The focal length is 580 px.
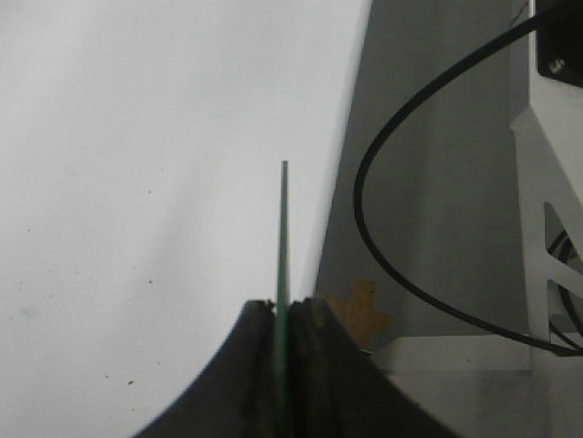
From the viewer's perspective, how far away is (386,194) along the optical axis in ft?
3.89

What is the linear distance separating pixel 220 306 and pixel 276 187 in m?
0.07

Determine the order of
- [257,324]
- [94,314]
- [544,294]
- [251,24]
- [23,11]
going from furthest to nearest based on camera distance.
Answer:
1. [544,294]
2. [251,24]
3. [23,11]
4. [94,314]
5. [257,324]

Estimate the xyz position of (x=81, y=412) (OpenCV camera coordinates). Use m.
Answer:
(-0.078, 0.072, 0.219)

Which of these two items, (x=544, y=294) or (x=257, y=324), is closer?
(x=257, y=324)

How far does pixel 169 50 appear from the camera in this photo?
300mm

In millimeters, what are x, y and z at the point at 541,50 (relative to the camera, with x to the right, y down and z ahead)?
(152, -103, 358)

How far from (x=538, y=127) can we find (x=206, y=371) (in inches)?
12.07

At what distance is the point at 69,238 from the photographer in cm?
24.5

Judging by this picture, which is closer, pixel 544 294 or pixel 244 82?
pixel 244 82

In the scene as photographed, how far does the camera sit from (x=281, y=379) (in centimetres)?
10.0

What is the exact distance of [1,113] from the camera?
0.26 metres

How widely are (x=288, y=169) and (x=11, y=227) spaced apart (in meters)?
0.13

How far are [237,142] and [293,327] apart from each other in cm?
18.5

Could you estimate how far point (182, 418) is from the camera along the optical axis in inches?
3.02

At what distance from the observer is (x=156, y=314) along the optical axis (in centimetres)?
24.1

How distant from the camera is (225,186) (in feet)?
0.90

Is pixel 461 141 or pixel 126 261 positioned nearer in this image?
pixel 126 261

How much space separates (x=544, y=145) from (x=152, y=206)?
0.23 metres

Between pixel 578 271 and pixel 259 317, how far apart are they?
13.47 inches

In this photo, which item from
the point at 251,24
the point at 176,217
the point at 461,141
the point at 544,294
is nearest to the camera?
the point at 176,217

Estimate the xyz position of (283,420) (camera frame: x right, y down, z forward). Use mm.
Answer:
(-1, 33, 97)

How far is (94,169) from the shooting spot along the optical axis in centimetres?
26.1
